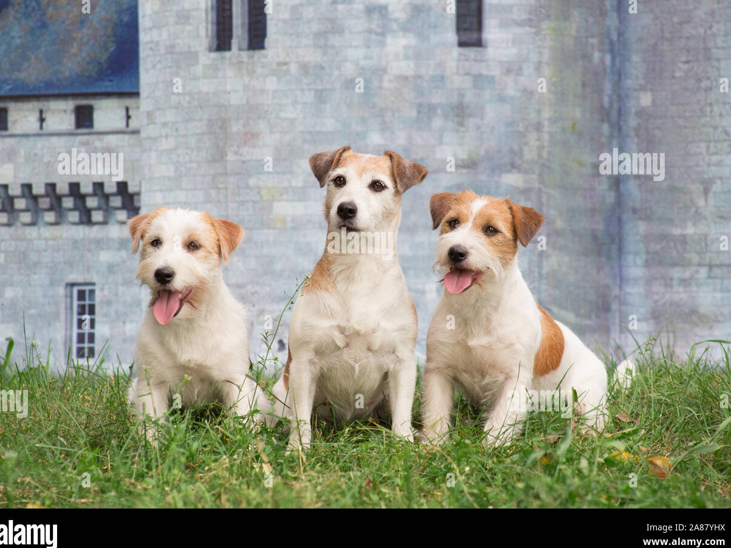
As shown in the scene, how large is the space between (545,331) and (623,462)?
96cm

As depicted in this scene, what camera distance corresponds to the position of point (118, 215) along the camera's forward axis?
17771 mm

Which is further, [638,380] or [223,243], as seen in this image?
[638,380]

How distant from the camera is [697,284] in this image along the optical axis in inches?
649

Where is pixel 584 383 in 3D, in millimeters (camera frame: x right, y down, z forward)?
(1332, 664, 4702)

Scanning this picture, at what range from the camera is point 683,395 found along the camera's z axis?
16.3 ft

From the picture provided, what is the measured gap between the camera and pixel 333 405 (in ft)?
14.9

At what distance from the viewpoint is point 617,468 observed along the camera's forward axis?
3890 mm

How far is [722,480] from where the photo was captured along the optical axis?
3.99 meters

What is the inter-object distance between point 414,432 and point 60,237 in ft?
52.1

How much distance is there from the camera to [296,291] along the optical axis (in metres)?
4.33

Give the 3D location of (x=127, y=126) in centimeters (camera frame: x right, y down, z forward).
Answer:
(-535, -333, 1732)

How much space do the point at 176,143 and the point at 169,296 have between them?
462 inches

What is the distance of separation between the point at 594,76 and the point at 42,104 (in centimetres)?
1230

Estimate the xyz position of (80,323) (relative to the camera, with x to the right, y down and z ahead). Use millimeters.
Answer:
(-6900, 1199, 18613)

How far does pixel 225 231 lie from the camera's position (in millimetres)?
4424

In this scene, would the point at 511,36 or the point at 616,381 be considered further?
the point at 511,36

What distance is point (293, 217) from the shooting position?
1477 centimetres

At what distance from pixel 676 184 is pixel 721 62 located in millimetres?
2760

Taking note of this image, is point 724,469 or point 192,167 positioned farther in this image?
point 192,167

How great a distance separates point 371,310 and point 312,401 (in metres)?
0.62
